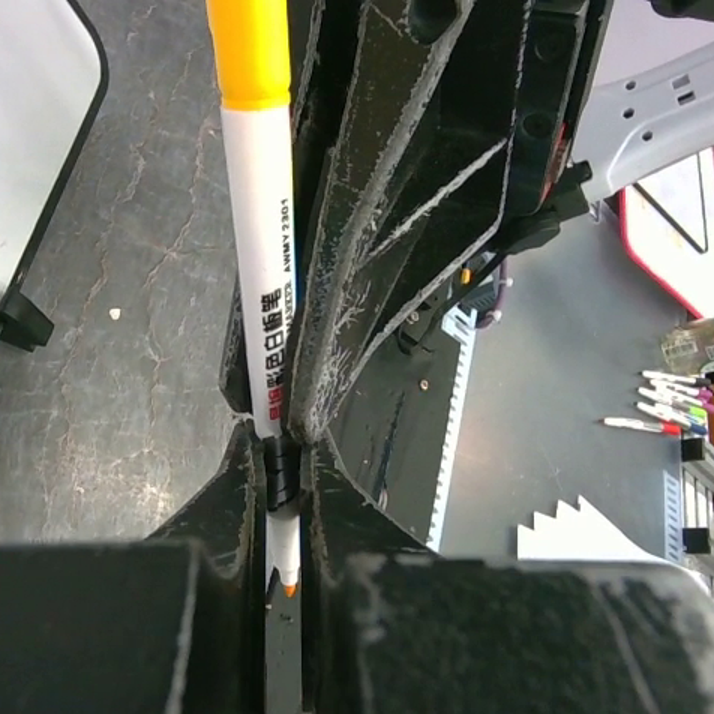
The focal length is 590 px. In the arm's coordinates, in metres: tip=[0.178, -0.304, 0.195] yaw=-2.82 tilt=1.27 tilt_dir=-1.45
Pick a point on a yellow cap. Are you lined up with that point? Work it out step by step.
Yellow cap: pixel (251, 36)
Where the gripper would land if it went straight down: (87, 506)
Offset right in the picture ≈ -0.050 m, ignoring height (the point only appears right of the landing spot because of the viewpoint)
Offset up in the picture ≈ 0.038 m
Picture right, in the arm's axes = (cos(yaw), sin(yaw)) = (cos(-2.82), sin(-2.82)) = (-0.949, -0.316)
Picture up, in the arm's axes = (-sin(yaw), cos(yaw)) = (0.316, -0.949)
Move = offset right × picture right + offset up × picture up = -0.050 × (-0.949, -0.316) + 0.038 × (0.316, -0.949) = (0.059, -0.020) m
New position = tip + move = (0.178, -0.304) + (0.059, -0.020) = (0.237, -0.324) m
Distance to move = √(0.059² + (-0.020)²) = 0.062 m
Lined up (within 0.02 m)? 0.062 ≥ 0.02, so no
